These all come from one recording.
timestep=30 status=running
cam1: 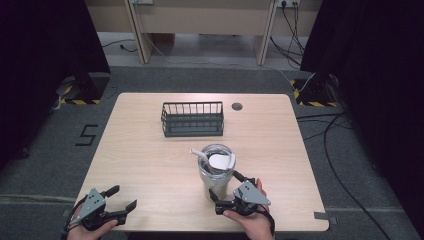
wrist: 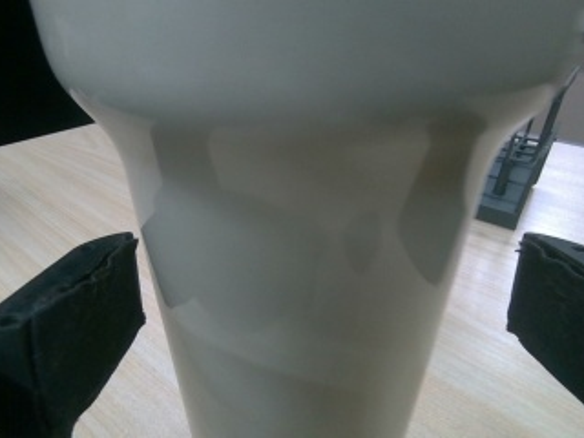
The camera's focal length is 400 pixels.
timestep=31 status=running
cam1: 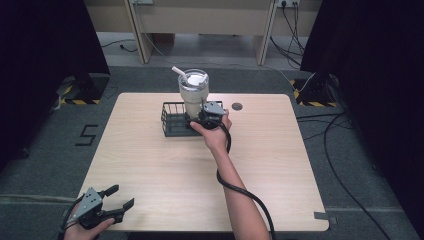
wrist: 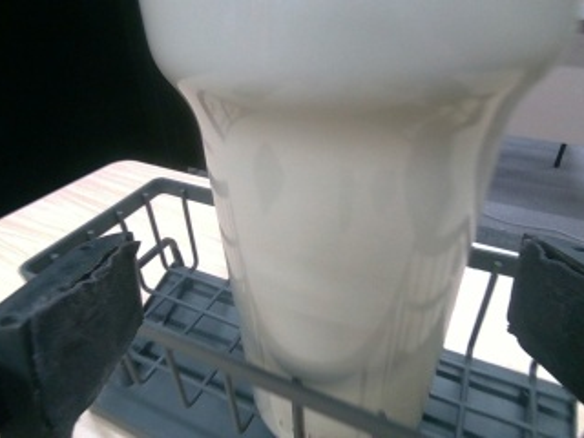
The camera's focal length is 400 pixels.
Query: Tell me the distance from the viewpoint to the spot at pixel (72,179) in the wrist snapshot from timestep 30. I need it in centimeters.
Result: 36 cm
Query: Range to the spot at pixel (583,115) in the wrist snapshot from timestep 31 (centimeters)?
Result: 126 cm
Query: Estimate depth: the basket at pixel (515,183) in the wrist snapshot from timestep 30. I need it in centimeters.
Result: 31 cm
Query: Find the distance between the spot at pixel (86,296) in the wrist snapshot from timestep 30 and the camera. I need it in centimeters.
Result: 7 cm
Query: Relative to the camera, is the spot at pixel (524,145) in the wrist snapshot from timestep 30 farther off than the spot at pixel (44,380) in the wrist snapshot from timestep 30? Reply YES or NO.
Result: YES
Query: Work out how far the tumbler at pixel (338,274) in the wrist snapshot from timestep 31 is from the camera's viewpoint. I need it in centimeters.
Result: 11 cm
